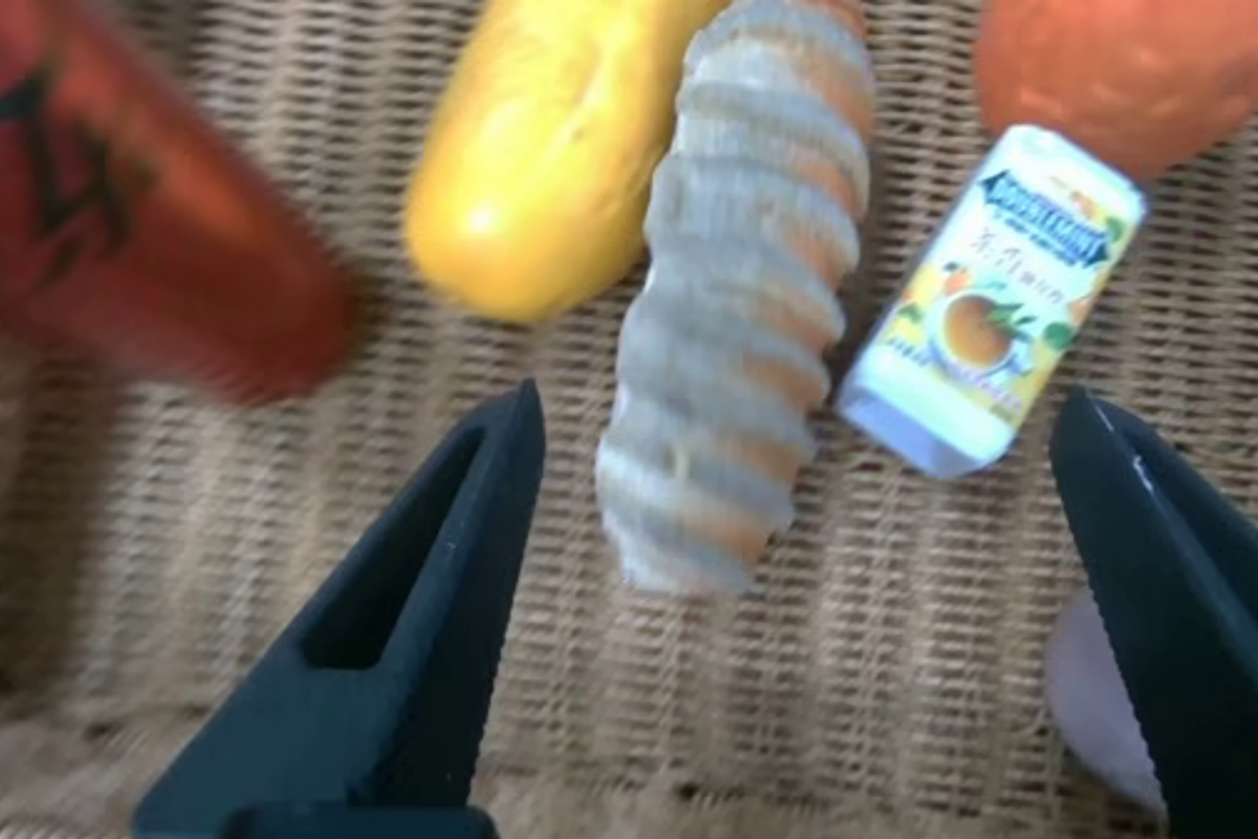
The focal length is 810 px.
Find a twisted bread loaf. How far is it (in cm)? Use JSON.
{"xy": [731, 324], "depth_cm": 17.0}
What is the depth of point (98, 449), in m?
0.218
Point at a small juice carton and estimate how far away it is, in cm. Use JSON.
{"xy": [992, 297], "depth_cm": 19.5}
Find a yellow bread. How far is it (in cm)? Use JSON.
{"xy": [544, 150], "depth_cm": 17.9}
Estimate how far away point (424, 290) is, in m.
0.231
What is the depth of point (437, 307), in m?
0.231
